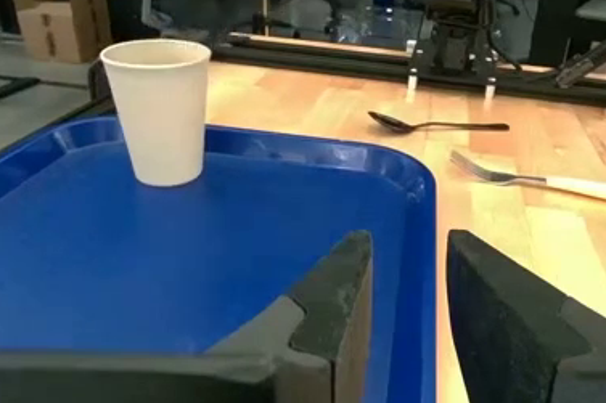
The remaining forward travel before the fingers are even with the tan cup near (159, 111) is 30.7 centimetres.
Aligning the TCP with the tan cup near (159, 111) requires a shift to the left.
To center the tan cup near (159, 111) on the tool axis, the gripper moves 17.1 centimetres left and 4.7 centimetres down.
